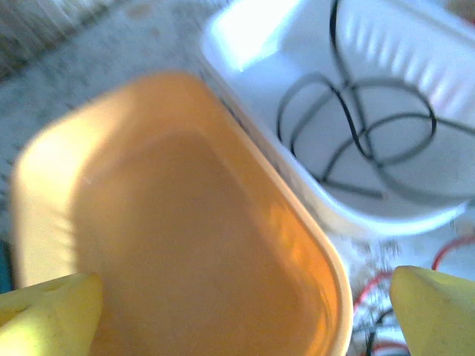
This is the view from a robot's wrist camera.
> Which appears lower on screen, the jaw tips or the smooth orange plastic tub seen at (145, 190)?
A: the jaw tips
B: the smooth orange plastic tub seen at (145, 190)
A: the jaw tips
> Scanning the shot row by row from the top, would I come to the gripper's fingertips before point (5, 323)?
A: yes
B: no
A: yes
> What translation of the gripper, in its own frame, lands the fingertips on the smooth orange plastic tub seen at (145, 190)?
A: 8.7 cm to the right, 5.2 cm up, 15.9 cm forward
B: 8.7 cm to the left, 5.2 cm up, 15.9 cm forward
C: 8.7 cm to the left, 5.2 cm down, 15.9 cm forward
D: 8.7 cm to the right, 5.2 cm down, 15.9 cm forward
C: 8.7 cm to the left, 5.2 cm down, 15.9 cm forward
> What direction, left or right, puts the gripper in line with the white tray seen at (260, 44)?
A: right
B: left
A: right
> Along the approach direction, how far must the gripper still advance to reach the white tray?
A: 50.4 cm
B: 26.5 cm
B: 26.5 cm
